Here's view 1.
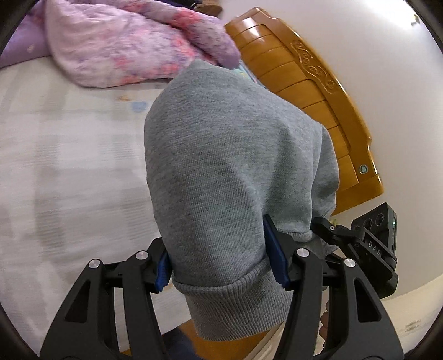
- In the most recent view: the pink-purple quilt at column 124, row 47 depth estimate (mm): 369
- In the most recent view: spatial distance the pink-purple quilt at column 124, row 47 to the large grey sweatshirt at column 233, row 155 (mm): 612
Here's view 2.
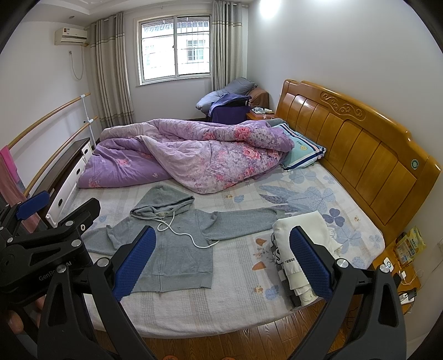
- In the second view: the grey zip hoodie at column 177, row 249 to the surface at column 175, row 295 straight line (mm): 228
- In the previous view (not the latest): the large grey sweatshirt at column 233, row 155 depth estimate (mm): 84
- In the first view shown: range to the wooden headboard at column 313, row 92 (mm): 829
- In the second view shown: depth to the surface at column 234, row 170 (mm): 1038
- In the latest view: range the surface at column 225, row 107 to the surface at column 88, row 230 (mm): 2174
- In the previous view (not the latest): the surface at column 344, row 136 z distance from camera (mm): 763
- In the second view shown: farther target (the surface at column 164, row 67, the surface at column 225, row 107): surface at column 164, row 67
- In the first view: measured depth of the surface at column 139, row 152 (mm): 441
